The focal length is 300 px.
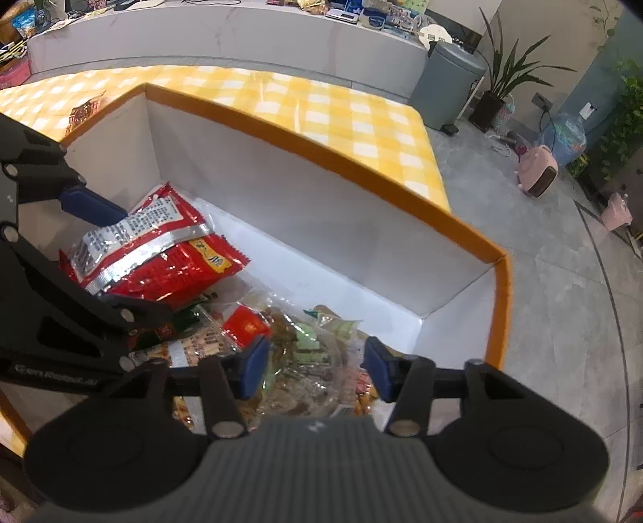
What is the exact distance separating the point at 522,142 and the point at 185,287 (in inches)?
79.22

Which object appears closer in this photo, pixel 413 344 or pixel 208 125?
pixel 208 125

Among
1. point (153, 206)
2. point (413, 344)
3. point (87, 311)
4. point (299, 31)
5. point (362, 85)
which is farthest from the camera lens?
point (362, 85)

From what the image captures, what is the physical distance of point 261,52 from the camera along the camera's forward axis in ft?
3.77

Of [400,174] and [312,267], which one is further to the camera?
[400,174]

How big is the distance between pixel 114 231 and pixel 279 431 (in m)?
0.16

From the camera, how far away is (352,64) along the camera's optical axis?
1.18 m

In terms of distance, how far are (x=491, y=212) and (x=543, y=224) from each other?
37.7 centimetres

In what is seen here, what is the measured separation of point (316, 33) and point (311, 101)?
1066 millimetres

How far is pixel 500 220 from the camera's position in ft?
3.38

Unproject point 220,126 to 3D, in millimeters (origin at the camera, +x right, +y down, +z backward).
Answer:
(-67, -99, -181)

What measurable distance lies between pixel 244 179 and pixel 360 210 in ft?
0.30

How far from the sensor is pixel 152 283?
0.15 meters

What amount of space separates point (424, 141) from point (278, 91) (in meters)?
0.23

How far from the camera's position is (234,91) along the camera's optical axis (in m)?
0.36

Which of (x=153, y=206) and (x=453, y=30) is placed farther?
(x=453, y=30)

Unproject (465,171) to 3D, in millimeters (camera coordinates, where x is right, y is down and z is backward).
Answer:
(621, -427, -1118)

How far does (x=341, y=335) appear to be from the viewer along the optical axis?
13.4 cm

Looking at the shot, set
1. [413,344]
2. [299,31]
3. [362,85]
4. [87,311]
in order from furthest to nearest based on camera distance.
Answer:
[362,85]
[299,31]
[413,344]
[87,311]

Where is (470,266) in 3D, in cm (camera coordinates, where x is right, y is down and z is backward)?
(10.2, -0.5, -18.4)

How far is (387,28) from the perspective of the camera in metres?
1.04

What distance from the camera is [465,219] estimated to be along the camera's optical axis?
3.197 ft

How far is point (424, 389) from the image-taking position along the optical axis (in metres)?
0.07
